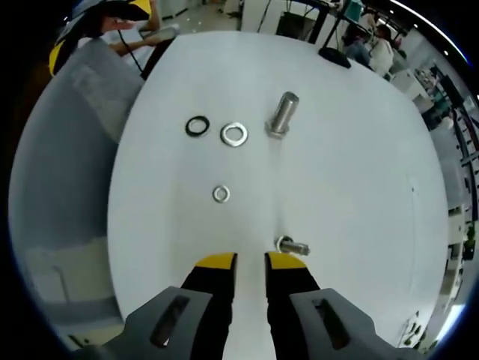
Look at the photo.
From this photo, how wide is the small washer at (233, 125)?
~3.4 centimetres
Find the depth of the thick silver bolt at (277, 127).
~18.5 centimetres
